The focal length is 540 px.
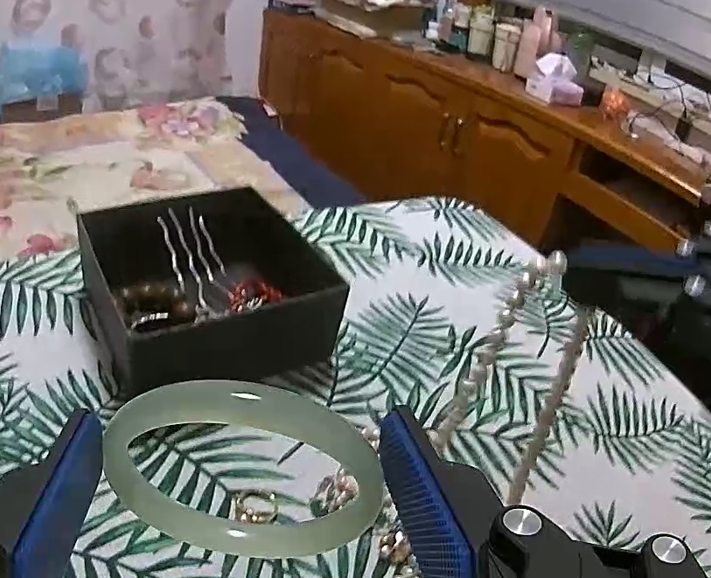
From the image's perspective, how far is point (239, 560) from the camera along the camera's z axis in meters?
0.216

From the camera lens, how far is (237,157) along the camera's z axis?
4.140 ft

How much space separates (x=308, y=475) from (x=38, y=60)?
6.571ft

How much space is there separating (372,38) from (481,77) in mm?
445

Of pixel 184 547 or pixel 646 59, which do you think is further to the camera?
pixel 646 59

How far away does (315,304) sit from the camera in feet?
0.961

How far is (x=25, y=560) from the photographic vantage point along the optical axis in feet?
0.201

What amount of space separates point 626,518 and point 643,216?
104.0 centimetres

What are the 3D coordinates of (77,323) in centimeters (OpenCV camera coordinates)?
(-17.4, 2.3, 30.6)

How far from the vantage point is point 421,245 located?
47.1 centimetres

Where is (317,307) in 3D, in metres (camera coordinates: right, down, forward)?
(-0.021, 0.010, 0.295)

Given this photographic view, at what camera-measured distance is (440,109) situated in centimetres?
154.8

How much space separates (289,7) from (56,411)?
2.187m

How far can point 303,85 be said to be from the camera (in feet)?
6.740

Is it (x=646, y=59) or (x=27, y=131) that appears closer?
(x=27, y=131)

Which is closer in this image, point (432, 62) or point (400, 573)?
point (400, 573)

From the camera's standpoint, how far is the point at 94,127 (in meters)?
1.242

